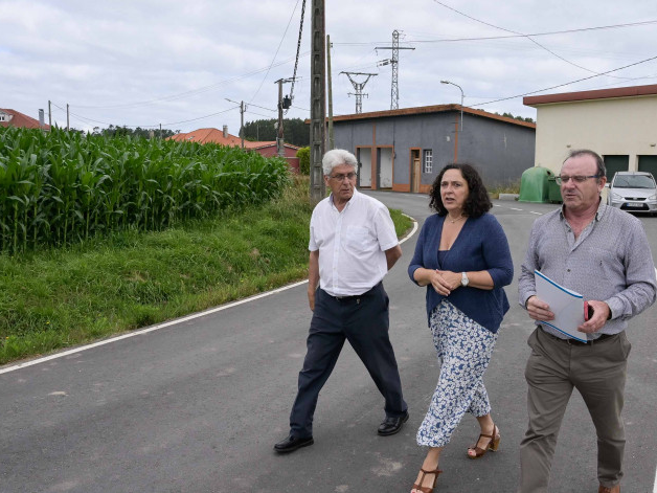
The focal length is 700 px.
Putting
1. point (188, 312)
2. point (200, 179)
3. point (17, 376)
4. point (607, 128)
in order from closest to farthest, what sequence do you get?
point (17, 376), point (188, 312), point (200, 179), point (607, 128)

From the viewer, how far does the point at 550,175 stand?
30152 mm

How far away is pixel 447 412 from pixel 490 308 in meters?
0.62

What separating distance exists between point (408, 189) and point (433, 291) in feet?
126

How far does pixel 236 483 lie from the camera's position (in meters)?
4.02

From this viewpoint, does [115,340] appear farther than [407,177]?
No

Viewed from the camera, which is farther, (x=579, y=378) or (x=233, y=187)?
(x=233, y=187)

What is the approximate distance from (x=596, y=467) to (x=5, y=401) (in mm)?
4386

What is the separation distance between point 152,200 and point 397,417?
866 centimetres

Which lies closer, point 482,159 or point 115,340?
point 115,340

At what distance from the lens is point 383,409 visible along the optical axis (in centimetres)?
516

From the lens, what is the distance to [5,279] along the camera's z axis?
8549mm

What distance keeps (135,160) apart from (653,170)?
23367mm

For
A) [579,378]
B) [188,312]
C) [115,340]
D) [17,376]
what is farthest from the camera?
[188,312]

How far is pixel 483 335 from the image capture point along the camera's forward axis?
151 inches

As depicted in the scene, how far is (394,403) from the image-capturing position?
4.68 metres

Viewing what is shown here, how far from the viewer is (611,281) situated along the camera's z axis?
3.24 meters

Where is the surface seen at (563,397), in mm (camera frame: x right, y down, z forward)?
(1157, 743, 3365)

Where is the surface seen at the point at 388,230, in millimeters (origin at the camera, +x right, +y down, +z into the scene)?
(386, -100, 4448)

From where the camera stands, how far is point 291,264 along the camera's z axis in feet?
41.5

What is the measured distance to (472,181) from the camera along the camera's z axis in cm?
390

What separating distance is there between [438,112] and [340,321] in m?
36.2

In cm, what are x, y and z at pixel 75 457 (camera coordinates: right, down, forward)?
(-155, 131, 449)
